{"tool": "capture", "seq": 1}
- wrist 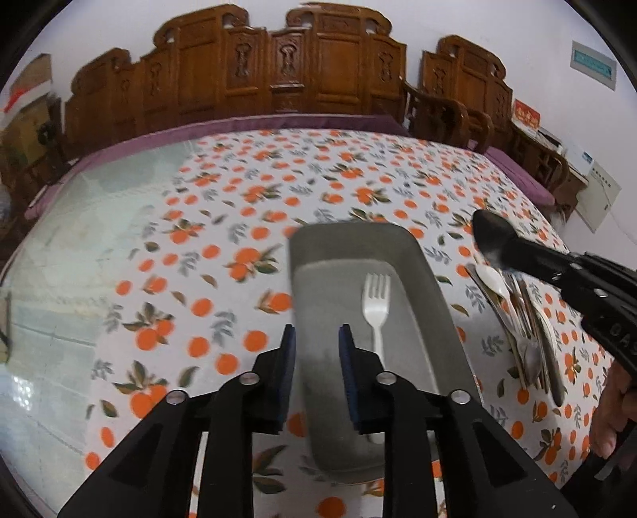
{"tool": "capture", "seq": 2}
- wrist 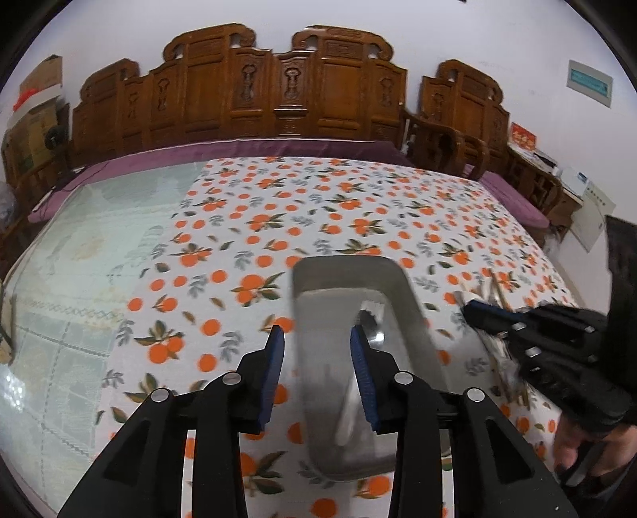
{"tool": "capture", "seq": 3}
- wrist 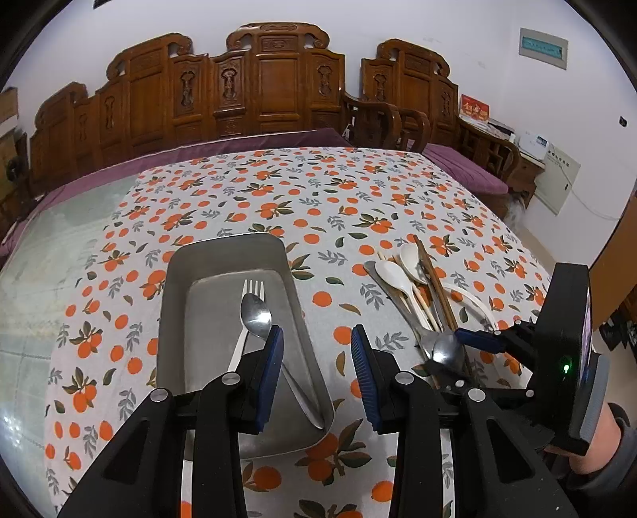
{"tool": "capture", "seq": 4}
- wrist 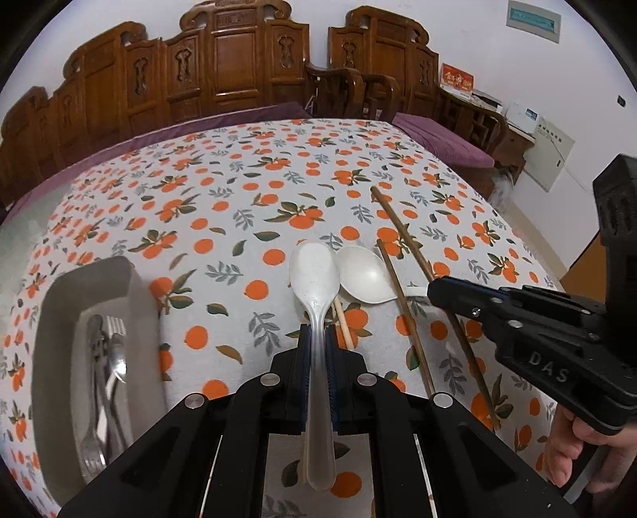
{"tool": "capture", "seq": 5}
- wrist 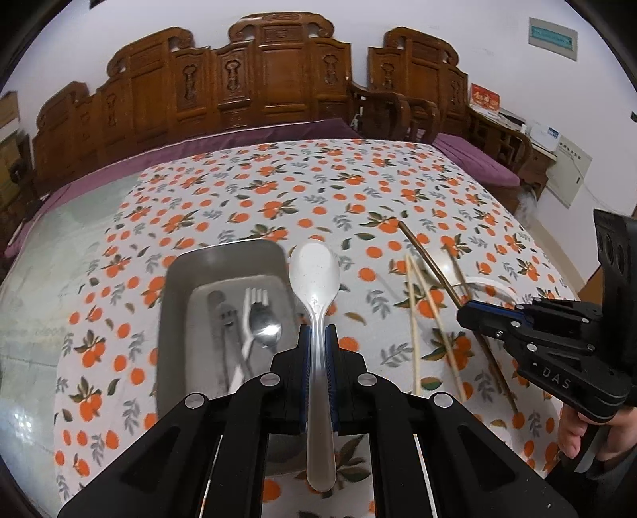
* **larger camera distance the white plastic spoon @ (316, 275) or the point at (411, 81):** point at (411, 81)
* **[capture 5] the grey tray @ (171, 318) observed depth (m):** 0.199
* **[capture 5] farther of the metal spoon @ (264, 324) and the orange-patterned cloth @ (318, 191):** orange-patterned cloth
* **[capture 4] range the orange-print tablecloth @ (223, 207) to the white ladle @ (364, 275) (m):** 0.189
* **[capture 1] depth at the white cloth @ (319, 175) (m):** 0.387
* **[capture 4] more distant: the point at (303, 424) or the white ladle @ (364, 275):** white ladle @ (364, 275)
